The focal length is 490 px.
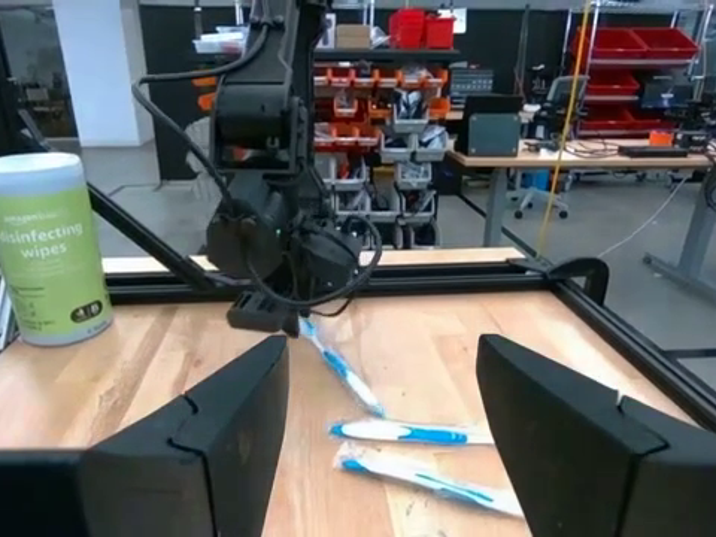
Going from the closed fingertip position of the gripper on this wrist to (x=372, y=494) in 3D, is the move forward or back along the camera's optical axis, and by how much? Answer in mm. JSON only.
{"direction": "forward", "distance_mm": 261}

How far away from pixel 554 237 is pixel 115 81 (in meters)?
4.49

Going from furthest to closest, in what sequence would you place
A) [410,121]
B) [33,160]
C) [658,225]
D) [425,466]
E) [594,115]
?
[594,115]
[658,225]
[410,121]
[33,160]
[425,466]

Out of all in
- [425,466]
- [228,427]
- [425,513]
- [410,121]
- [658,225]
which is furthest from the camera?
[658,225]

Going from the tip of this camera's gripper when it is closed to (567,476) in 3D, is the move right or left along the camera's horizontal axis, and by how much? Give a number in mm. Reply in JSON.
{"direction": "right", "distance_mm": 26}

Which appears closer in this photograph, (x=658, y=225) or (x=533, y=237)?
(x=533, y=237)

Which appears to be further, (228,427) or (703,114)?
(703,114)

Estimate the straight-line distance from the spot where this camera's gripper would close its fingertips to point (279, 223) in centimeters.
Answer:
31.3

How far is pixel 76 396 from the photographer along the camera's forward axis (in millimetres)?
466

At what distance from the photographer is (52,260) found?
513 mm

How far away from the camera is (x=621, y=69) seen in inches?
170.29

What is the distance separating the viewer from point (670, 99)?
424.5 cm

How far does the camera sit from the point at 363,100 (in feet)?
7.10

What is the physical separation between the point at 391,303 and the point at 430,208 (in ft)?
5.78

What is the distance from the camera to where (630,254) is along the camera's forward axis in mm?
3151

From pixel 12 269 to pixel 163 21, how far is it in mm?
4189

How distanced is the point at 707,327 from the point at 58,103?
5.82 m

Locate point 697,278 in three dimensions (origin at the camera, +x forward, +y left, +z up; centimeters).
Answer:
(272.9, -188.2, -5.4)

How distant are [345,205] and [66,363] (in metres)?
1.84

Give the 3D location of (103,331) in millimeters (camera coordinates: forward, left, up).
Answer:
(581, 317, -79)

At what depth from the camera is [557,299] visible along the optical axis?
0.68 m

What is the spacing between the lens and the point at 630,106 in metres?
4.25

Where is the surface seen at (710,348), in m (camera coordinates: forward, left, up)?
(2.133, -1.530, -0.347)

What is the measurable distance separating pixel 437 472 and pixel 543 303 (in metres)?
0.36

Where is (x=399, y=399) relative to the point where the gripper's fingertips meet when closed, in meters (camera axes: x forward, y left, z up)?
(0.368, -0.035, -0.110)

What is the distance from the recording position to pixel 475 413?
45.9 cm

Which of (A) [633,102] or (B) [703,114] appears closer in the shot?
(B) [703,114]
